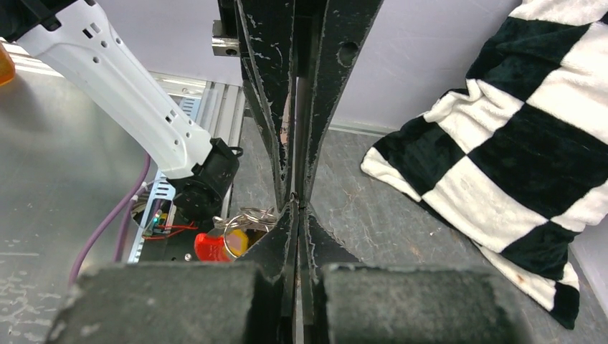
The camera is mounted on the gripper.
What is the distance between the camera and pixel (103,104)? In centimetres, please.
31.5 centimetres
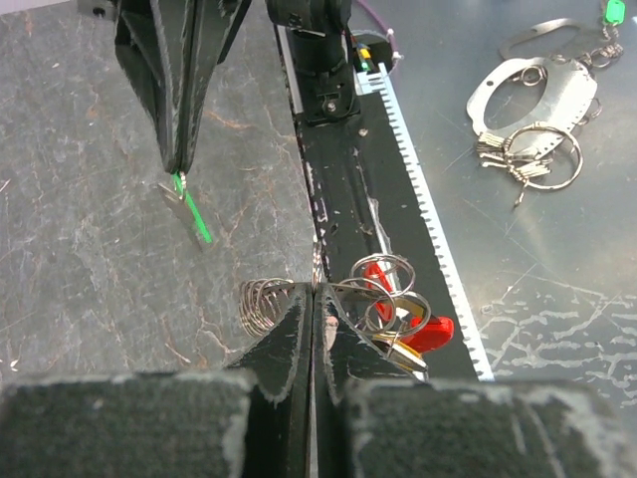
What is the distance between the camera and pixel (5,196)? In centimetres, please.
53.0 centimetres
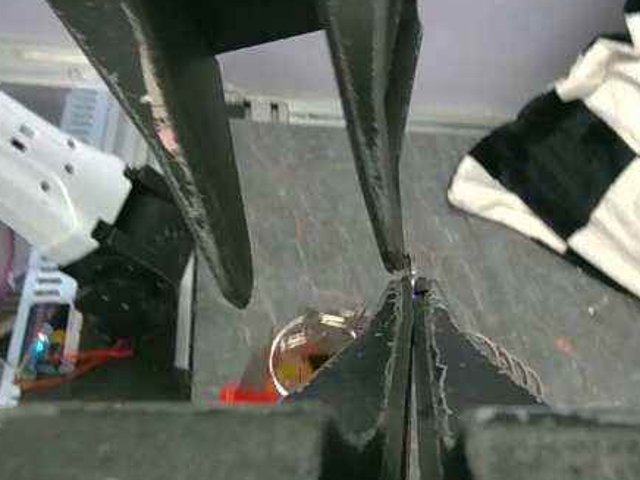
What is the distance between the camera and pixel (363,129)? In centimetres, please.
13.7 centimetres
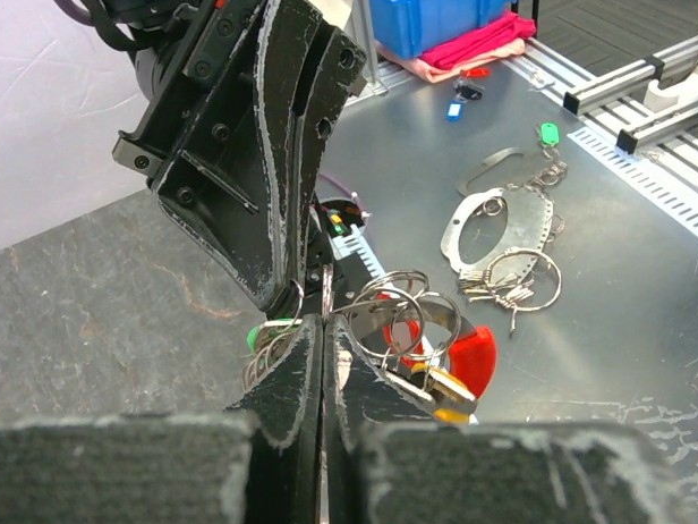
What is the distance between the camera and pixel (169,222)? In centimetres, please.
76.2 centimetres
